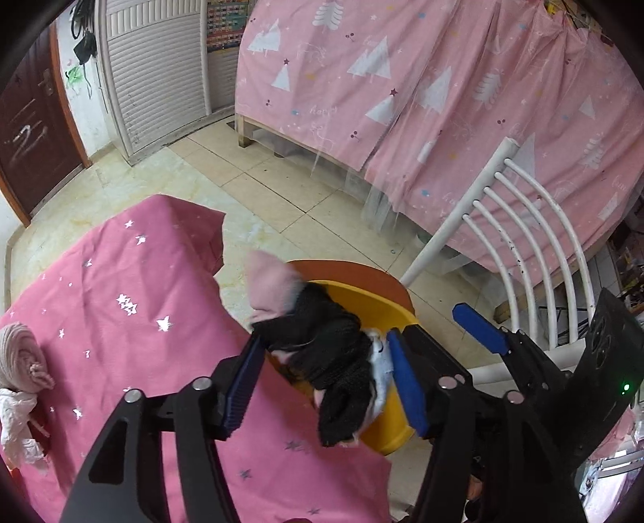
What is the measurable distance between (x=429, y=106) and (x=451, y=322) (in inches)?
38.37

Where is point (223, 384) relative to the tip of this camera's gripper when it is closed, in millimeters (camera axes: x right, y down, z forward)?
(-35, 4, -55)

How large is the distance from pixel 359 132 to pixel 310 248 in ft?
1.91

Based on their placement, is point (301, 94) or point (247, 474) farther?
point (301, 94)

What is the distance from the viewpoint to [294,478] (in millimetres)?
121

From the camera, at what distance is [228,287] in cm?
98.4

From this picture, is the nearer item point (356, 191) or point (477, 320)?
point (477, 320)

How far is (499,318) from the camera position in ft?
3.52

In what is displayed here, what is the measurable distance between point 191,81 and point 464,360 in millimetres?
2443

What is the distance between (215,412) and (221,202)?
4.360ft

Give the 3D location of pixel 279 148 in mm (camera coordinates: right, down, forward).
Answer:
(-270, -769, 1359)

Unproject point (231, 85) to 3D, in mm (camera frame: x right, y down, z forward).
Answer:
(-780, -1590, 1527)

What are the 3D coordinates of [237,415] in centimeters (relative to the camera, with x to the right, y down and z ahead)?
(-3.0, 4.8, 7.1)

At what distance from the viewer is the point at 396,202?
39.89 inches

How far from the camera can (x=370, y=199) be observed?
1098 millimetres

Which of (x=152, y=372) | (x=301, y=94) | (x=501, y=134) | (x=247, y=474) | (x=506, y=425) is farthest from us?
(x=301, y=94)

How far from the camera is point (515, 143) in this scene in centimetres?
27.0

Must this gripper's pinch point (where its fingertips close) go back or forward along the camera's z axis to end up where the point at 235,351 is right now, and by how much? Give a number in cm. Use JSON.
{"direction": "forward", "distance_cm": 3.3}

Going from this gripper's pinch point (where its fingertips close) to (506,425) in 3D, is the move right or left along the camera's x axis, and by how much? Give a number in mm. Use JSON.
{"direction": "right", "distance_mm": 56}

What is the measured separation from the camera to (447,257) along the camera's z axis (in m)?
1.06

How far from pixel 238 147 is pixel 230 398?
5.826 feet

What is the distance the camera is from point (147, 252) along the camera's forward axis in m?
0.18

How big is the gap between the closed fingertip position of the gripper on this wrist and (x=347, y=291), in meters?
0.20

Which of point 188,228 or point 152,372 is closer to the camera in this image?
point 152,372

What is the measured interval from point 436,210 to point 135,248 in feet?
3.42

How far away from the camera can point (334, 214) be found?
127.4 cm

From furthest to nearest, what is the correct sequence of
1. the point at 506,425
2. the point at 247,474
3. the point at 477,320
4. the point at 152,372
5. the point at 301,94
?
the point at 301,94 > the point at 477,320 > the point at 152,372 > the point at 247,474 > the point at 506,425
